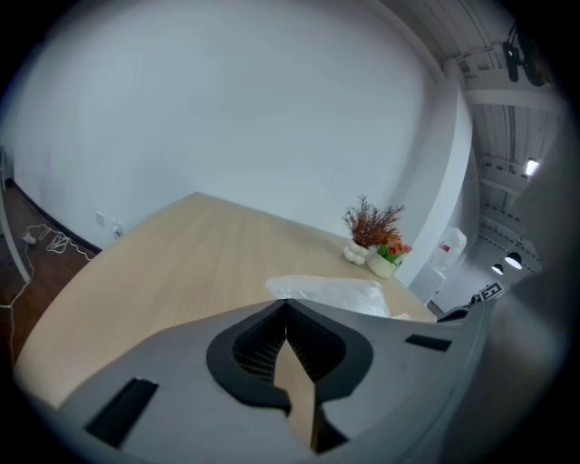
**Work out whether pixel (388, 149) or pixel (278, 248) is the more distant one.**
pixel (388, 149)

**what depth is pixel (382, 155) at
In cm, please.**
about 74.7 centimetres

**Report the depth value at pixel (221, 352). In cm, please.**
about 4.3 centimetres

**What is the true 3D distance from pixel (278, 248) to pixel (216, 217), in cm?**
about 24.9 centimetres

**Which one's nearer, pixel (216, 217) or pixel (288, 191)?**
pixel (216, 217)

